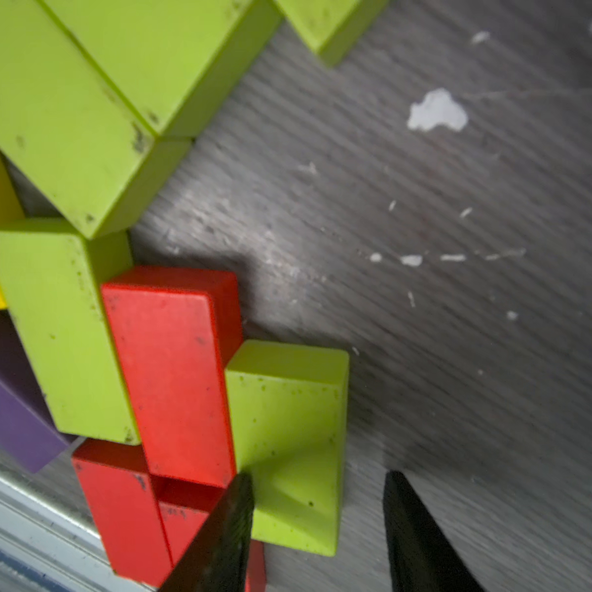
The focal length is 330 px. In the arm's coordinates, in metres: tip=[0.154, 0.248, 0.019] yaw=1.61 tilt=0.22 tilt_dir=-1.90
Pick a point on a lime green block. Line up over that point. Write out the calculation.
Lime green block: at (287, 383)
Spot straight below the gripper: (328, 487)
Offset right in the picture ≈ -0.009 m
Offset up in the picture ≈ 0.035 m
Picture right, in the arm's axes = (cos(yaw), sin(yaw)) = (cos(1.61), sin(1.61)) = (-0.039, 0.999)
Picture up, in the arm's axes = (-sin(yaw), cos(yaw)) = (-0.999, -0.039)
Move = offset right × picture right + offset up × picture up = -0.009 × (-0.039, 0.999) + 0.035 × (-0.999, -0.039) = (-0.035, -0.010) m
Target = tip + move = (0.154, 0.248) + (-0.035, -0.010) = (0.119, 0.238) m
Distance to move = √((-0.035)² + (-0.010)²) = 0.036 m
Already lined up (within 0.02 m)? 0.036 ≥ 0.02, so no
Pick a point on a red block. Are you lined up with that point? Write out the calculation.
Red block: at (171, 309)
Spot straight below the gripper: (328, 487)
Offset right in the picture ≈ -0.035 m
Offset up in the picture ≈ 0.051 m
Picture right, in the arm's axes = (cos(yaw), sin(yaw)) = (cos(1.61), sin(1.61)) = (-0.039, 0.999)
Picture up, in the arm's axes = (-sin(yaw), cos(yaw)) = (-0.999, -0.039)
Move = offset right × picture right + offset up × picture up = -0.035 × (-0.039, 0.999) + 0.051 × (-0.999, -0.039) = (-0.050, -0.037) m
Target = tip + move = (0.154, 0.248) + (-0.050, -0.037) = (0.104, 0.211) m
Distance to move = √((-0.050)² + (-0.037)²) = 0.062 m
Lined up (within 0.02 m)? 0.062 ≥ 0.02, so no
